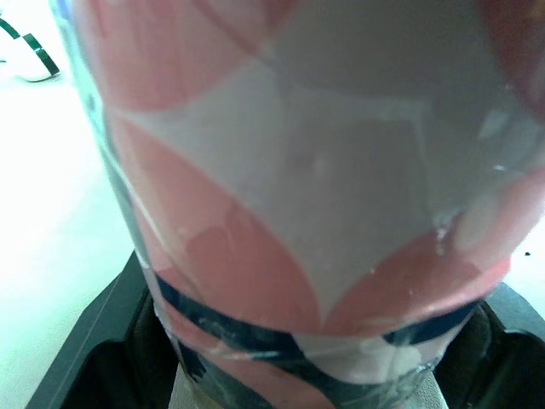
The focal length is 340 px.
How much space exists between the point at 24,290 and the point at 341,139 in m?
0.114

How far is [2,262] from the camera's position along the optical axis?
116mm

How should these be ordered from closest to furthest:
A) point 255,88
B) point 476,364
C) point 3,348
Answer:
point 255,88 < point 476,364 < point 3,348

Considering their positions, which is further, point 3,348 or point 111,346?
point 3,348

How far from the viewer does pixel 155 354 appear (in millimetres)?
66

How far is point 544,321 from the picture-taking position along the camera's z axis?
0.202ft

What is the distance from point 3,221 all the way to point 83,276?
0.176ft

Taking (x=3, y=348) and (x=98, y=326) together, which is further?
(x=3, y=348)

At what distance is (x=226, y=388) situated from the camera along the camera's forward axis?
2.56 inches

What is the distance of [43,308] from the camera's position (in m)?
0.102

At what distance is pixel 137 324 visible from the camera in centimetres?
6.1

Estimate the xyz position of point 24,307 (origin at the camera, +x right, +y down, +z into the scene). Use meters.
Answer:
(-0.077, 0.032, 0.102)

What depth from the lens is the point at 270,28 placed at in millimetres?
40

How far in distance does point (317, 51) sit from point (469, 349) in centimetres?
6.3

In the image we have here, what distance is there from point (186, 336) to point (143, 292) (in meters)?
0.012

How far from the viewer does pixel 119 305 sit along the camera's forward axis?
6.3cm

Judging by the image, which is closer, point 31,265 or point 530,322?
point 530,322

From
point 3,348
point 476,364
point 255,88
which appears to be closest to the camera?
point 255,88

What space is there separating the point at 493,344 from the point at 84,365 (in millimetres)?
74

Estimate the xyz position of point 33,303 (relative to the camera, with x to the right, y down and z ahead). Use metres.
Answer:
(-0.074, 0.031, 0.103)

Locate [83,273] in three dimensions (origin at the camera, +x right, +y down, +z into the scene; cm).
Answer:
(-6.4, 2.3, 11.1)

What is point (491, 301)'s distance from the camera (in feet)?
0.210

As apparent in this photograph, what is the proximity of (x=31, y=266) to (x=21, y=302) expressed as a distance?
0.052 feet
